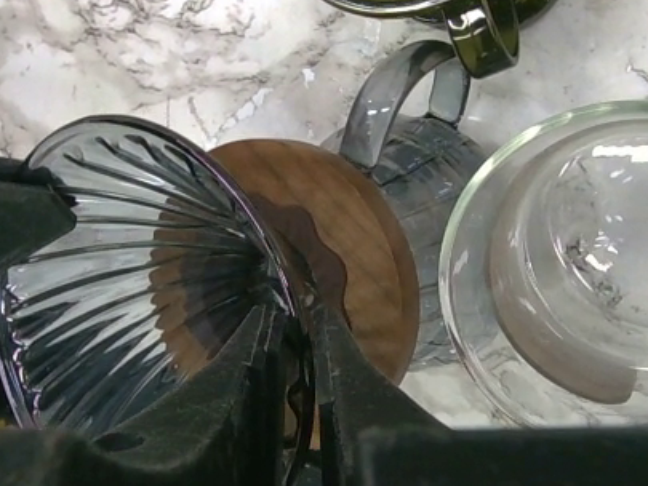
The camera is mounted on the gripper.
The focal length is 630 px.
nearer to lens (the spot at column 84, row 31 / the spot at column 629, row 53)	The spot at column 629, row 53.
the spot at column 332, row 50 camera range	29.4 centimetres.
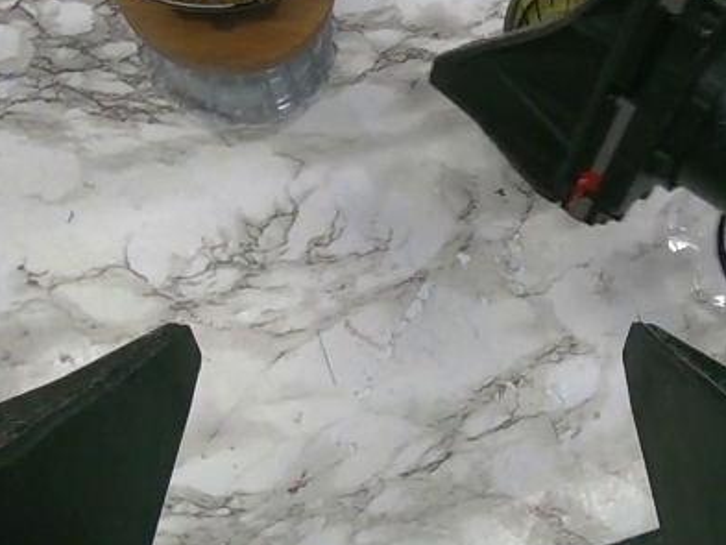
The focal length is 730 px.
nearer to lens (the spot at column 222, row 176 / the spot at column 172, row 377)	The spot at column 172, row 377.
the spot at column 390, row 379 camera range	40.5 centimetres.
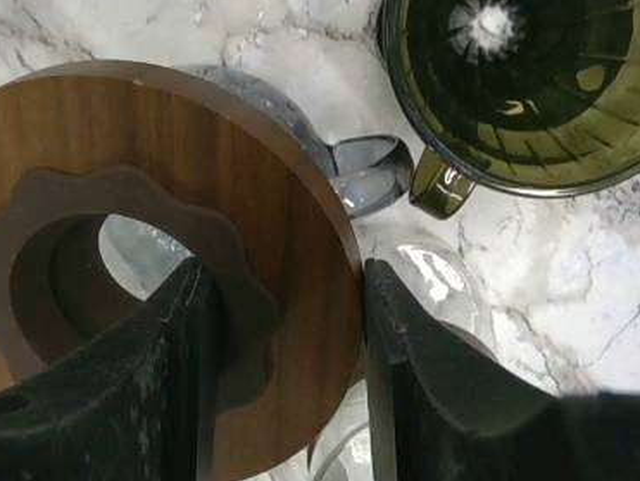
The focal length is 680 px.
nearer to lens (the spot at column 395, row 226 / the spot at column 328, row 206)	The spot at column 328, row 206.
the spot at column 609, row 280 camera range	31.0 centimetres.
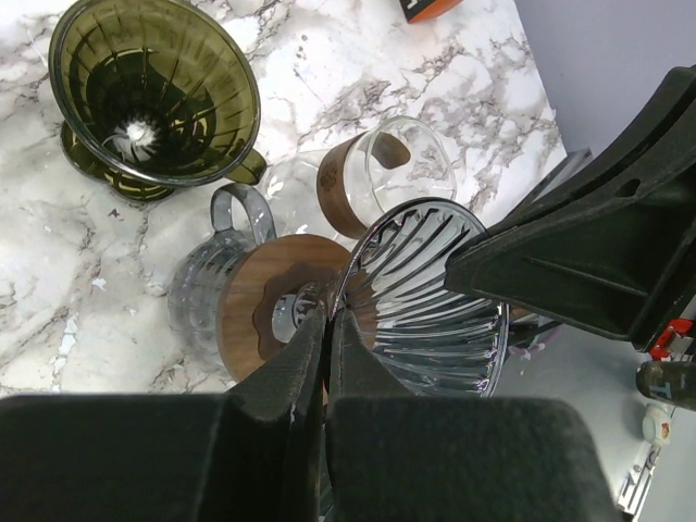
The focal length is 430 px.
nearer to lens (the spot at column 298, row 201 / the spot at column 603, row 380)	The spot at column 298, row 201.
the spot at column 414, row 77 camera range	45.9 centimetres.
